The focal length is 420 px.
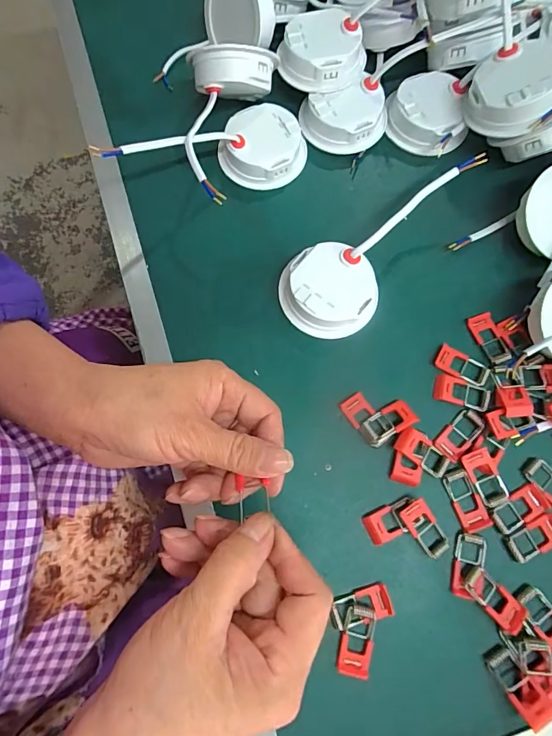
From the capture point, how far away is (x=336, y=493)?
0.29 m

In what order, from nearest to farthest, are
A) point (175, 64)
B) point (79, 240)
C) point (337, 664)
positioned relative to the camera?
point (337, 664) → point (175, 64) → point (79, 240)

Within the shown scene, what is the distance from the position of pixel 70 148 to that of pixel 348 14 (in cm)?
118.3

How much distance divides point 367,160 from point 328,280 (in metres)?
0.12

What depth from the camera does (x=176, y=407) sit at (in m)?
0.22

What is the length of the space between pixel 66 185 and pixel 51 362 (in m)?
1.22

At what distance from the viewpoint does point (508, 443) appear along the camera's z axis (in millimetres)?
295

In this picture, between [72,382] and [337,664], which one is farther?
[337,664]

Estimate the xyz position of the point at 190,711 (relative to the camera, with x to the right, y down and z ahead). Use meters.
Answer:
(-0.034, 0.133, 0.173)

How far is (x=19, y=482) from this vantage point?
0.21 meters

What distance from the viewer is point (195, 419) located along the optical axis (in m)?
0.22

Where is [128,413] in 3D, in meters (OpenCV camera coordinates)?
(-0.073, 0.022, 0.208)

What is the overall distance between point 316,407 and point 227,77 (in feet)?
0.82

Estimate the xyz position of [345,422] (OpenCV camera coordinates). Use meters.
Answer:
(0.047, 0.037, 0.298)

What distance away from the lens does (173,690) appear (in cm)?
17.4

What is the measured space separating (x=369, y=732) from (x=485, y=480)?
163 mm

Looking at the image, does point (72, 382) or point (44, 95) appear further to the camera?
point (44, 95)

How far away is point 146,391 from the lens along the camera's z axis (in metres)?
0.21

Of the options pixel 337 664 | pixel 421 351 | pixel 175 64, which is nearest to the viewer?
pixel 337 664

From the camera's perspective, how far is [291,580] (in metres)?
0.20

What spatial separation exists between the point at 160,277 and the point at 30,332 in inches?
4.31

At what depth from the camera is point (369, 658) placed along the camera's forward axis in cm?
26.7
